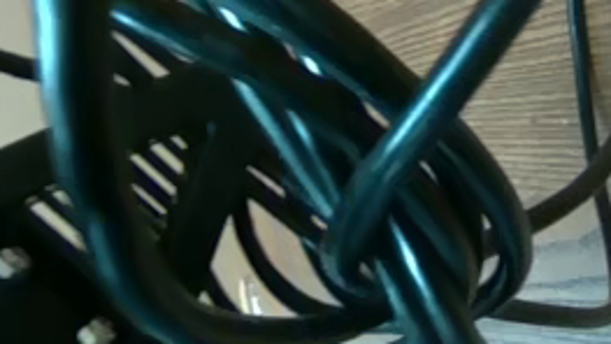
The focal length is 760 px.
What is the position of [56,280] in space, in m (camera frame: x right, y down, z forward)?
(-0.047, 0.021, 0.146)

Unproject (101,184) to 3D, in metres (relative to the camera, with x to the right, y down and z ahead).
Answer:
(-0.019, 0.001, 0.070)

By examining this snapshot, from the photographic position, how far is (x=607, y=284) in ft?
0.87

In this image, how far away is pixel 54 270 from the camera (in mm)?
146

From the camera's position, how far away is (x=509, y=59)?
11.57 inches

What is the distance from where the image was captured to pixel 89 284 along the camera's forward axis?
0.15m

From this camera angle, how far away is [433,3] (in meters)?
0.34

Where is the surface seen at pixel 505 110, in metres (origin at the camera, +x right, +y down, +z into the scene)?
(0.081, -0.025, 0.305)

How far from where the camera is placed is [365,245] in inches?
3.75

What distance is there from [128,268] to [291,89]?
1.22 inches

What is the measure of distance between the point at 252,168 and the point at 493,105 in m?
0.17

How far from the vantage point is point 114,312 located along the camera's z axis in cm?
14.7

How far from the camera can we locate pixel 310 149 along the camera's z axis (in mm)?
99

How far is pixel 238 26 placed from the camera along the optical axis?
0.303ft
